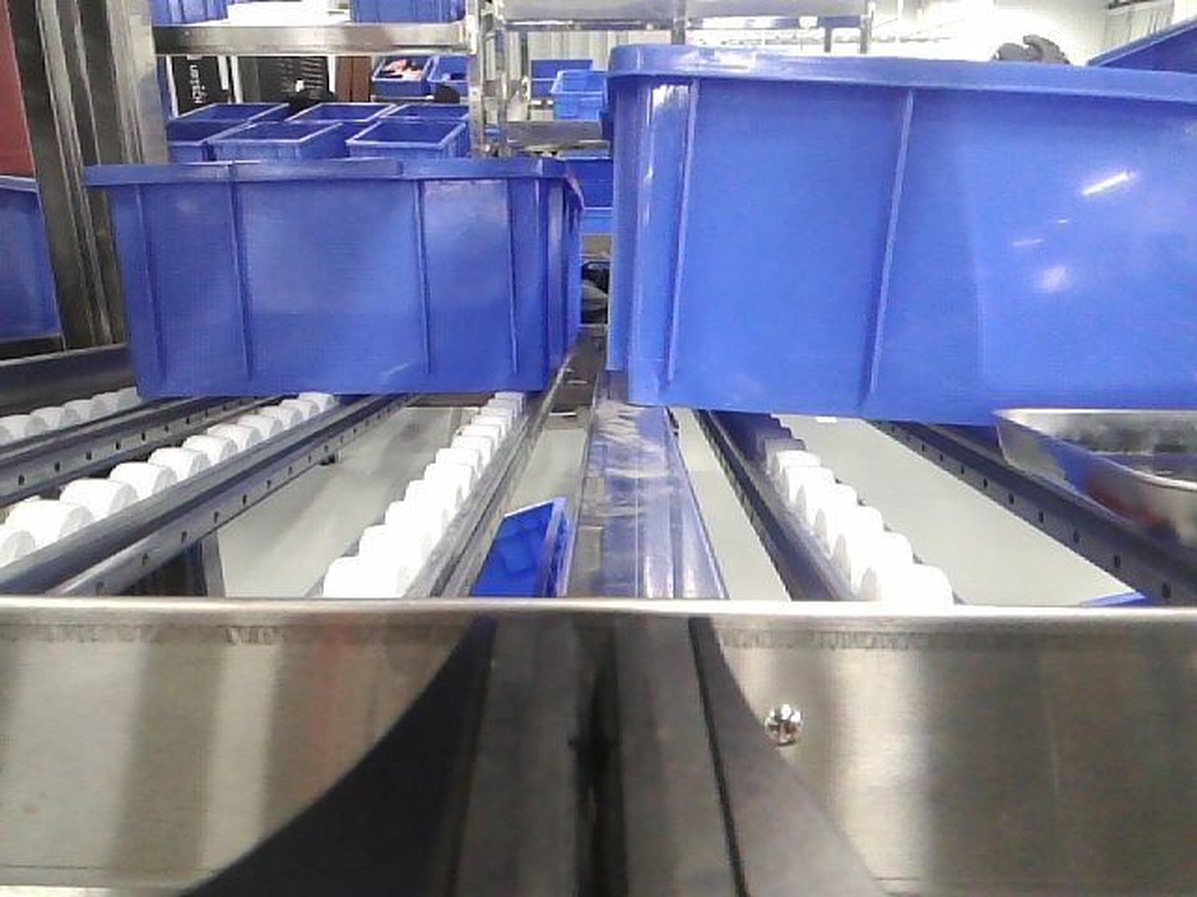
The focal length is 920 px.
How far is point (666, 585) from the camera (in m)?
0.30
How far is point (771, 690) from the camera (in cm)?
20.1
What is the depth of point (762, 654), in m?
0.20
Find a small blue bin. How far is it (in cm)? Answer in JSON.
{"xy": [335, 279], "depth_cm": 68.1}
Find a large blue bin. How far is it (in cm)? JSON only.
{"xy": [898, 242], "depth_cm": 45.0}
